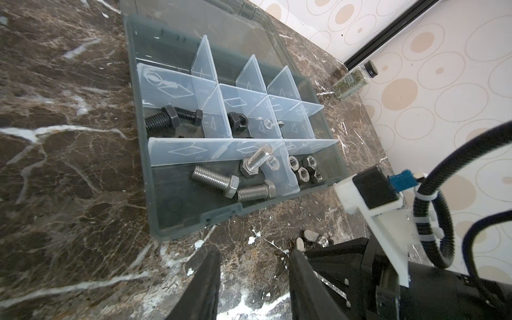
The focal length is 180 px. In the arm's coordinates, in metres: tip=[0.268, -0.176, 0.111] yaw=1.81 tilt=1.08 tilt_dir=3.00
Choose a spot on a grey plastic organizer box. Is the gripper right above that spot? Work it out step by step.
Grey plastic organizer box: at (176, 79)
Where the gripper would land: (189, 263)
Gap right in the image: about -0.053 m
Gap up in the image: about 0.145 m
Image right, in the arm's axes = (cos(yaw), sin(yaw)) = (cos(1.81), sin(1.81)) = (-0.237, 0.972)
Image up, in the arm's axes = (-sin(yaw), cos(yaw)) = (-0.972, -0.237)
Move = gap right * image right + gap up * image up = -0.053 * (-0.237, 0.972) + 0.145 * (-0.972, -0.237) = (-0.128, -0.086) m
Target = tip + move = (0.268, -0.176) + (-0.128, -0.086) = (0.140, -0.262) m
Distance to move = sqrt((-0.128)^2 + (-0.086)^2) = 0.154 m
Lined up (within 0.02 m)? 0.154 >= 0.02, so no
